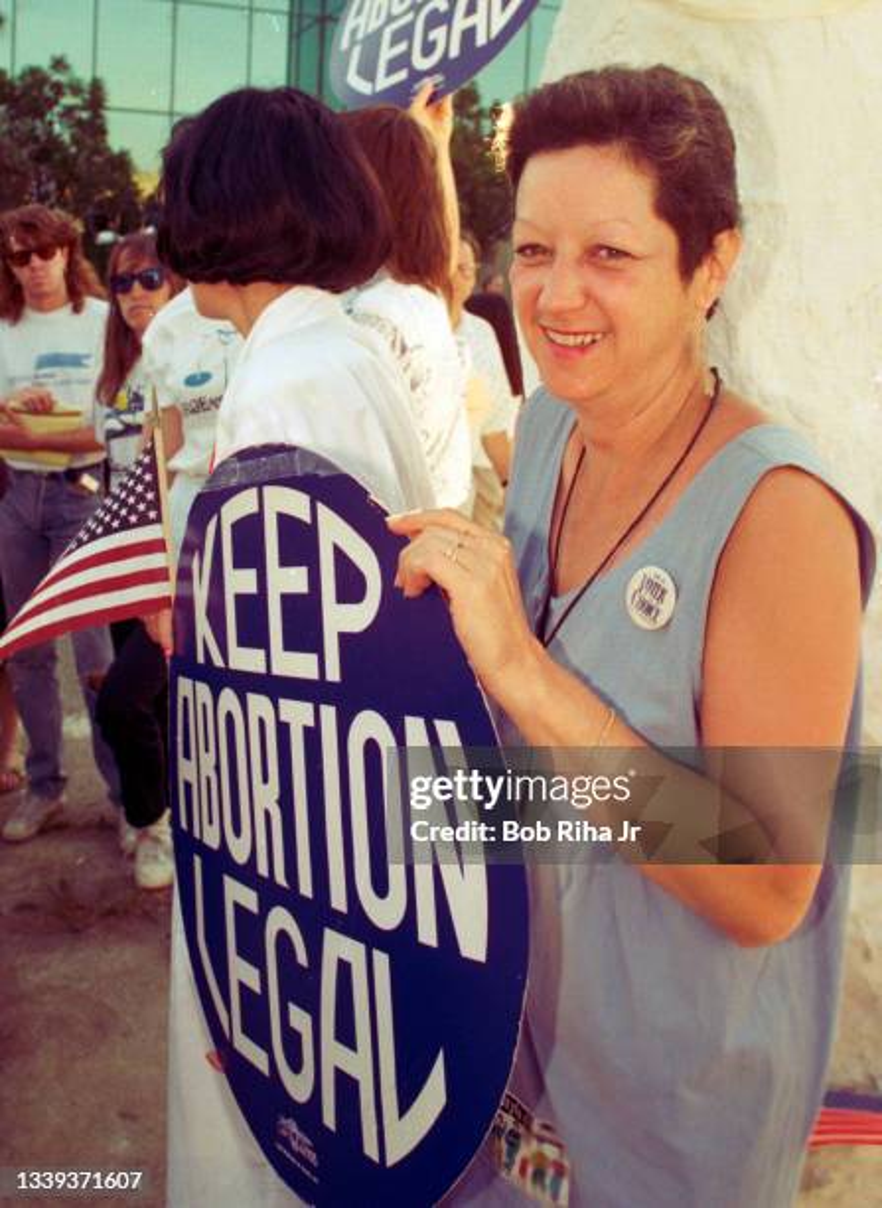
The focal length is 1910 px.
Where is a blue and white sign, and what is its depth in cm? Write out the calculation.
Position in the image: (314, 845)
Edge pixels: (267, 449), (391, 1201)
Size in the image = √((391 - 267)² + (1201 - 449)²) = 762 px
Physical size ≈ 70.5 cm
Depth = focal length × physical size / size in the image = 1910 × 70.5 / 762 = 176.7 cm
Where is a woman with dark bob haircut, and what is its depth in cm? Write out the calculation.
Position in the image: (287, 279)
Edge pixels: (231, 93), (389, 504)
Size in the image = √((389 - 231)² + (504 - 93)²) = 440 px
Physical size ≈ 48.1 cm
Depth = focal length × physical size / size in the image = 1910 × 48.1 / 440 = 208.8 cm
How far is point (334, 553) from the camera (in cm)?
171.9
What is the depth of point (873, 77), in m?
1.984
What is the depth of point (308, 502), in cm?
174.9
